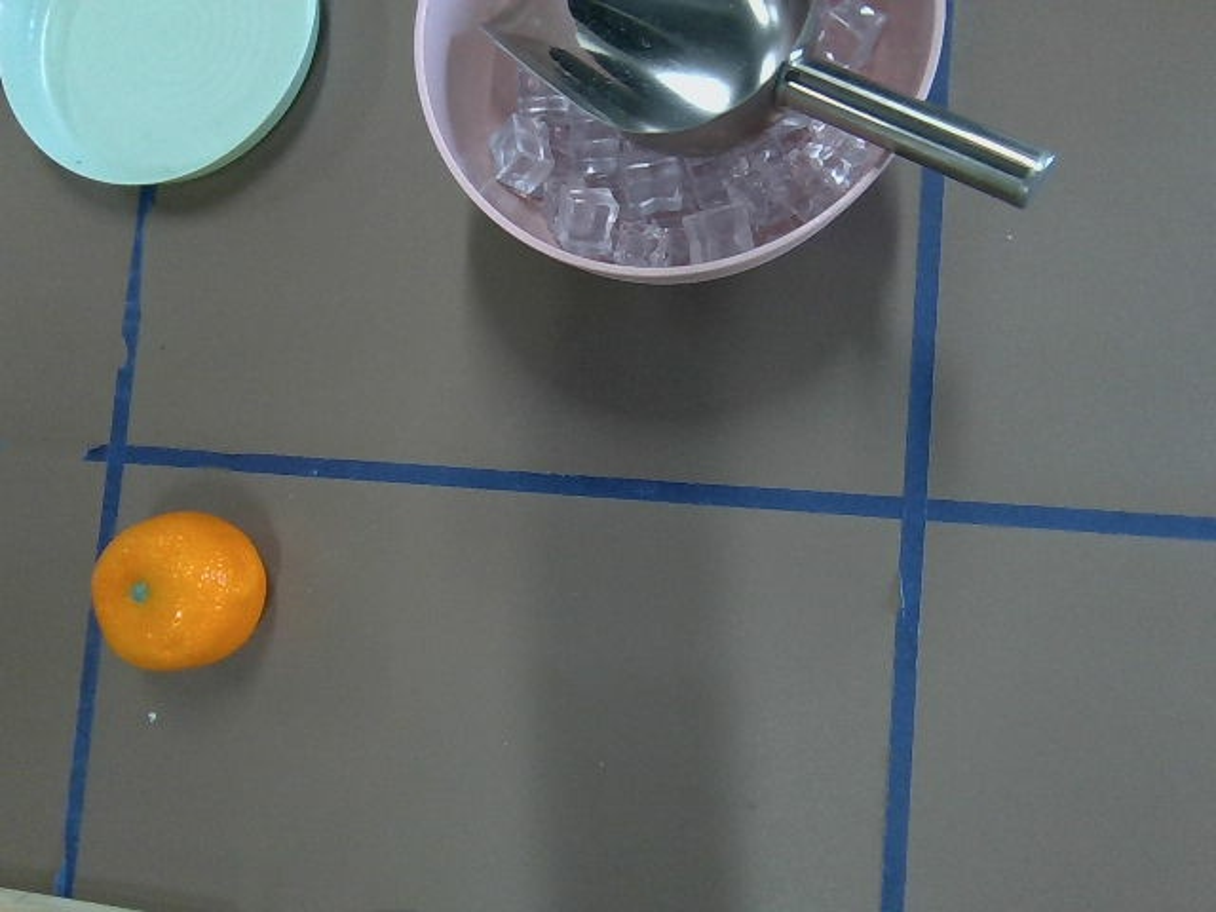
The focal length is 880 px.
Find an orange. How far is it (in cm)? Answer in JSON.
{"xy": [179, 578], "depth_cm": 39.5}
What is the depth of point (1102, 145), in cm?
39.4
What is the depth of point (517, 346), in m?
0.431
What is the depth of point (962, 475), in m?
0.392
